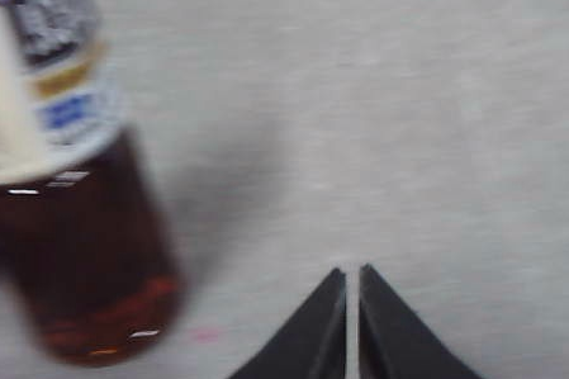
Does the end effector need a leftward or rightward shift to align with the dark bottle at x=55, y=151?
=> Left.
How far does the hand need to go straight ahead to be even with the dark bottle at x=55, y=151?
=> 72mm.
